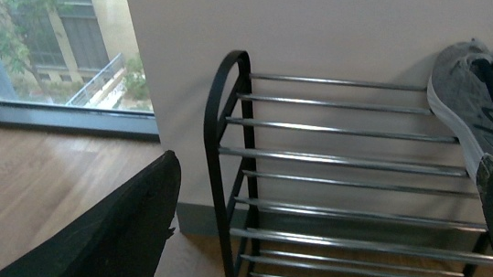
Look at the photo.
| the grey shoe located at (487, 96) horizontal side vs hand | Right. |
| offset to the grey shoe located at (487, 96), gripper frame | Right: 192 mm / down: 126 mm / forward: 241 mm. |
